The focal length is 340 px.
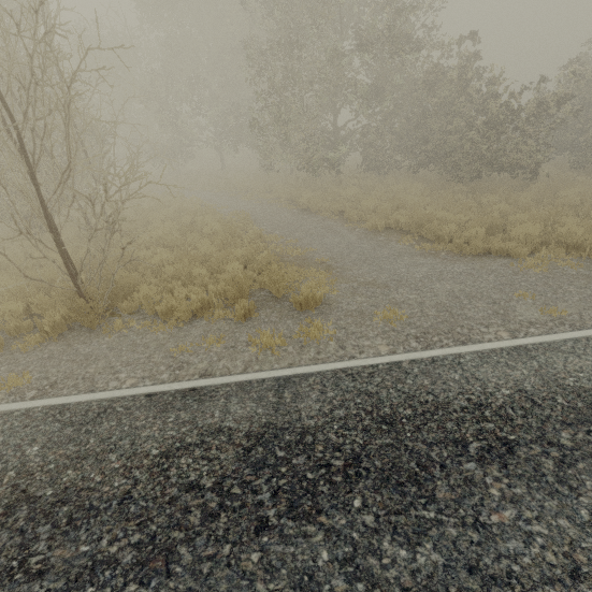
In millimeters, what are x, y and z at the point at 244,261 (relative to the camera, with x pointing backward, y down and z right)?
(-9718, -952, -1474)

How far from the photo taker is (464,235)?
10.3 metres

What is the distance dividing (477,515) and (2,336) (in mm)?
8404

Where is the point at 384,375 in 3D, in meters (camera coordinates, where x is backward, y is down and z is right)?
(-4.68, 1.09, 1.19)

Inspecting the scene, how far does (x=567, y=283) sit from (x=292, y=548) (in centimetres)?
759

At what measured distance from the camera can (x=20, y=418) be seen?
14.1 ft

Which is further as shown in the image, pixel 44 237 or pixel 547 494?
pixel 44 237

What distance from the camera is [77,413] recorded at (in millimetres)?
4332

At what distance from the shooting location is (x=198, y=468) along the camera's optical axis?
3419mm

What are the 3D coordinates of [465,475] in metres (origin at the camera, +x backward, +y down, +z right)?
(-3.20, 1.69, 1.59)

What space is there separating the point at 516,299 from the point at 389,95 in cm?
1416

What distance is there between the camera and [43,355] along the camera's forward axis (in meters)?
5.97

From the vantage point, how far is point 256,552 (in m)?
2.65

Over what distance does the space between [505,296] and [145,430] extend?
6801 mm

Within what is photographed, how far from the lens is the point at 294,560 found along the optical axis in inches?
102

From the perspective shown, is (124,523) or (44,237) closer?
(124,523)

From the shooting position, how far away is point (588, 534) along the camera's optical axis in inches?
106

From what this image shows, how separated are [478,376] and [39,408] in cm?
587

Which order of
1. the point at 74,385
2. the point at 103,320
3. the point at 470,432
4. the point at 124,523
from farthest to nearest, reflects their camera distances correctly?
1. the point at 103,320
2. the point at 74,385
3. the point at 470,432
4. the point at 124,523

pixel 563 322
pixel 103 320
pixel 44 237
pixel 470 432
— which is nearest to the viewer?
pixel 470 432

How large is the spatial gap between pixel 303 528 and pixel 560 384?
3618 millimetres

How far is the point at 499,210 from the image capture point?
1156cm

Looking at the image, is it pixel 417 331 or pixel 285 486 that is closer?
pixel 285 486
